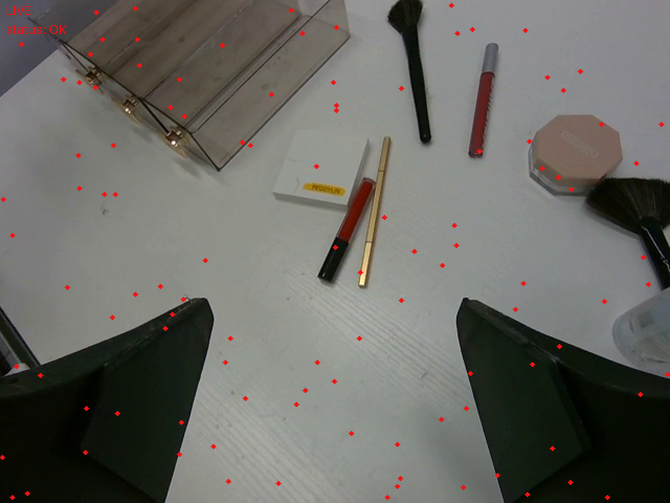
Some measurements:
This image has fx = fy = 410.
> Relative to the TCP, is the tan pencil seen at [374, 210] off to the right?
yes
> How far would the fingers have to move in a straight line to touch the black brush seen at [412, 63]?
The Euclidean distance from the gripper fingertips to the black brush seen at [412, 63] is 35.3cm.
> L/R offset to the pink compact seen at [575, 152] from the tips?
The side-to-side move that centers the gripper on the pink compact seen at [575, 152] is 19.5cm to the right.
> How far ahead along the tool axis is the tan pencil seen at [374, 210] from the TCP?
The approach-axis offset between the TCP and the tan pencil seen at [374, 210] is 18.6cm.
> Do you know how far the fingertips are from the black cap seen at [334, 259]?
From the end effector fingertips to the black cap seen at [334, 259] it is 20.3cm.
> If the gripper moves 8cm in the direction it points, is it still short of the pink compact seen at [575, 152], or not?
yes
